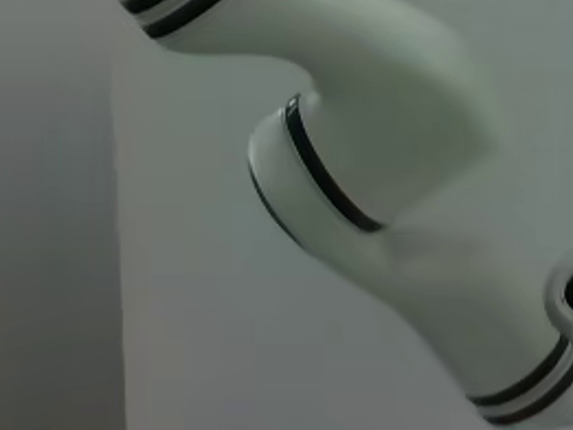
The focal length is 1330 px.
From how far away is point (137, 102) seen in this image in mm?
879

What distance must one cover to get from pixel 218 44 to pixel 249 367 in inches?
16.04

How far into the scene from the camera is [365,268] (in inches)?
23.22

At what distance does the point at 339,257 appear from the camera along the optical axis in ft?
1.931

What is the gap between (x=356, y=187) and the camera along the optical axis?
56.2 cm

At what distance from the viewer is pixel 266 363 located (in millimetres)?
881

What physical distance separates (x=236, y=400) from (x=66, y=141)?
5.489 ft

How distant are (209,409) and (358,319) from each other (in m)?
0.116

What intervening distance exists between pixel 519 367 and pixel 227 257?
31.5 cm

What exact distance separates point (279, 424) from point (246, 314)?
0.243ft

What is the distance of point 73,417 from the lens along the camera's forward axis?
258.1 cm

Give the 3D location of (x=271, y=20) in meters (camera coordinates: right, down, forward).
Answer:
(-0.006, -0.074, 0.505)

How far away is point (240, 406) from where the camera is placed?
0.887 meters

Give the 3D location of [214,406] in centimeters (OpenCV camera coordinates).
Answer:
(-4.6, 12.4, 89.1)

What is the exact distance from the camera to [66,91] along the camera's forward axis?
2.486m

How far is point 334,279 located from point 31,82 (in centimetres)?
172.9

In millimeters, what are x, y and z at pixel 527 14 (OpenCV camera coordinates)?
(152, -127, 824)

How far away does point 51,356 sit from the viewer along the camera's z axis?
2569 mm
